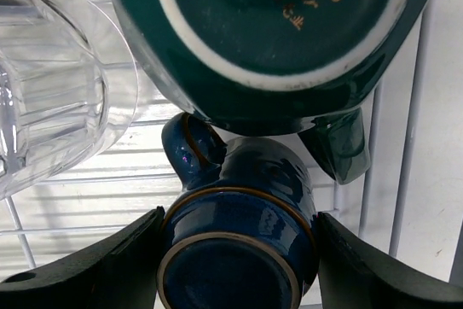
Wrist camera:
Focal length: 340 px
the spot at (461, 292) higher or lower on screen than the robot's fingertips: lower
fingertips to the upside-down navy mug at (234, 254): 4.6 cm
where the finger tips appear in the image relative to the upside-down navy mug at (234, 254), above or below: above
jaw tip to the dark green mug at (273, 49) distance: 9.6 cm
